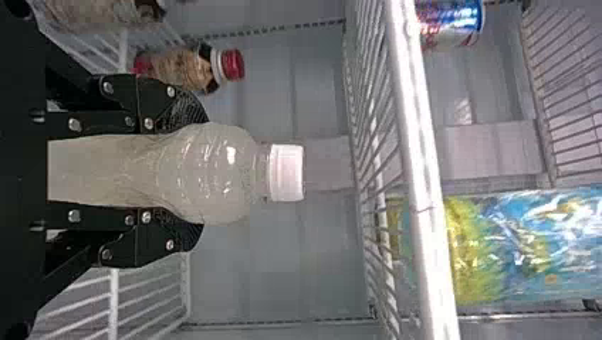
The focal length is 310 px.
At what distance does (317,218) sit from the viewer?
1.640 feet

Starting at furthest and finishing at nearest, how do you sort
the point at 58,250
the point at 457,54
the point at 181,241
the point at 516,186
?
the point at 457,54, the point at 516,186, the point at 181,241, the point at 58,250

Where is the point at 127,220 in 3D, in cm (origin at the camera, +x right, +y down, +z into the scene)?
(-7.8, 2.3, 13.4)

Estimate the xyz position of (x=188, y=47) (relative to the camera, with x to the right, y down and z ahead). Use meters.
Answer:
(-0.142, -0.147, 0.371)

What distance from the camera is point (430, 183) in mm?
138

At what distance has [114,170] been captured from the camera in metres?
0.144

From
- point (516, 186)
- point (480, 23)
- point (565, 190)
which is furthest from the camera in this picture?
point (516, 186)

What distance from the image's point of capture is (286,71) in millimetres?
538

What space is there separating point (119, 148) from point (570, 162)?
0.544 metres

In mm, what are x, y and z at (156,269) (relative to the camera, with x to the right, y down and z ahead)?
(-234, 160, 481)

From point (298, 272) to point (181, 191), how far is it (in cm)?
38.0

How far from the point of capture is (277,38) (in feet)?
1.757

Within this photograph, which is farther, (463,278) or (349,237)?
(349,237)

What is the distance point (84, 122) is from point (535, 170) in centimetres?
54.4

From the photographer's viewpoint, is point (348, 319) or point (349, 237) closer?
point (348, 319)

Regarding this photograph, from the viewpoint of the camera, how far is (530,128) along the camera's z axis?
0.462 meters

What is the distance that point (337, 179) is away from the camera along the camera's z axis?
0.482m

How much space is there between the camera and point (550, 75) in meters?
0.464

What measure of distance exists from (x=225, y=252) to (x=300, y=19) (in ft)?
1.312

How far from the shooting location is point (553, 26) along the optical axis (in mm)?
462

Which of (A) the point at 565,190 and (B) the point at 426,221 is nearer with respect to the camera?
(B) the point at 426,221

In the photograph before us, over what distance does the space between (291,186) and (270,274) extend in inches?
14.88

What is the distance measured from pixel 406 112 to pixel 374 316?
0.360 m
